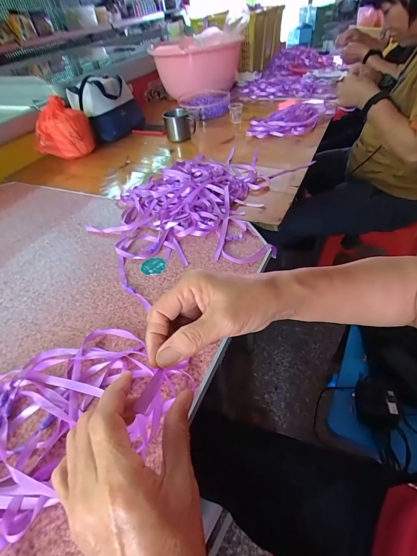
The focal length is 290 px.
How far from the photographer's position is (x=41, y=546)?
0.259 meters

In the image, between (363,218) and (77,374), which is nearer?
(77,374)

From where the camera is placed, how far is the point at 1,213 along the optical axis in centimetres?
69.5

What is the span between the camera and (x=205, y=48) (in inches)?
45.51

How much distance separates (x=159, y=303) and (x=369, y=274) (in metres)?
0.233

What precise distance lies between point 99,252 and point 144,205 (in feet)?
0.511

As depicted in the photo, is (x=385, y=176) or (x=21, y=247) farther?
(x=385, y=176)

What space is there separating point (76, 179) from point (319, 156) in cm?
90.3

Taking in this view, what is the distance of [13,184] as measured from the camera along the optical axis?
800 millimetres

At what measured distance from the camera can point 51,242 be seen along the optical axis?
0.593 meters

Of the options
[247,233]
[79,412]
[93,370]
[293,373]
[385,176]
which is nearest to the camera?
[79,412]

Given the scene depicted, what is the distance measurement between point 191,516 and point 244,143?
95.3cm

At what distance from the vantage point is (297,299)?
0.864 ft

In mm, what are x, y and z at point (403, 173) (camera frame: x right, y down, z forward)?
(531, -285, 782)

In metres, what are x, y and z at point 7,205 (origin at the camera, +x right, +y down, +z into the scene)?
(-0.503, -0.181, 0.718)

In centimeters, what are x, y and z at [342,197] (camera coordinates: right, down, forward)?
(41.7, -25.1, 89.1)

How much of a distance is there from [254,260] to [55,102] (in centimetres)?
76.8

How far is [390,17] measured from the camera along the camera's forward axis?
25.11 inches

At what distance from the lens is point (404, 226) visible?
910mm

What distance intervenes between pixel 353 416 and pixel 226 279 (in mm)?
542

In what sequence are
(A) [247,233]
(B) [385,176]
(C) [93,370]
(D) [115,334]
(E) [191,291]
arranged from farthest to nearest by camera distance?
1. (B) [385,176]
2. (A) [247,233]
3. (D) [115,334]
4. (C) [93,370]
5. (E) [191,291]

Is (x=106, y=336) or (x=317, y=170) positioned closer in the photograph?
(x=106, y=336)

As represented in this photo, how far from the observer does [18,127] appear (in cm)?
91.5
